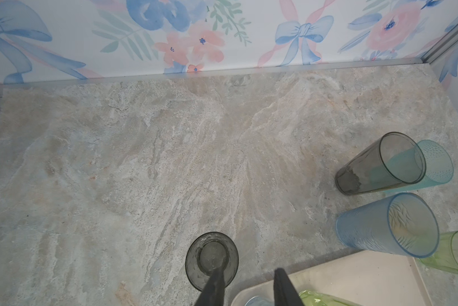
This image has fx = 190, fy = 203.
* **sideways offset of the pale blue tumbler @ (383, 219) from fingertips:** Right: 187 millimetres.
* **the pale blue tumbler @ (383, 219) distance along gripper axis:** 145 millimetres.
